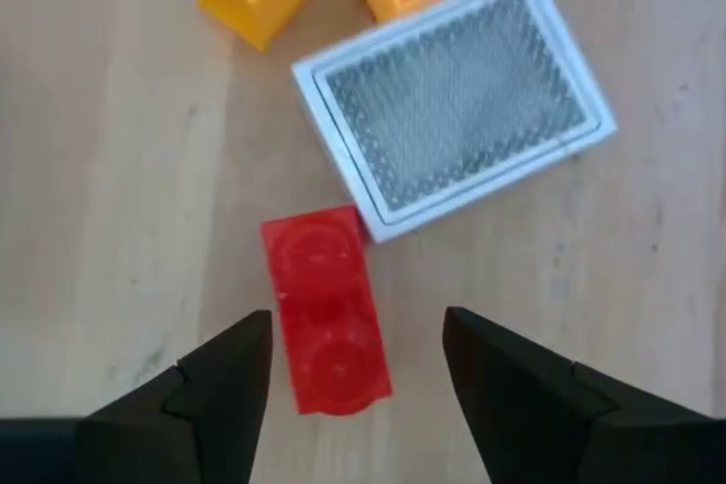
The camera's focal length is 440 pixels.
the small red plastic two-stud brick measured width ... 0.03 meters.
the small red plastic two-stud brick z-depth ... 0.13 meters.
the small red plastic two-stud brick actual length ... 0.06 meters.
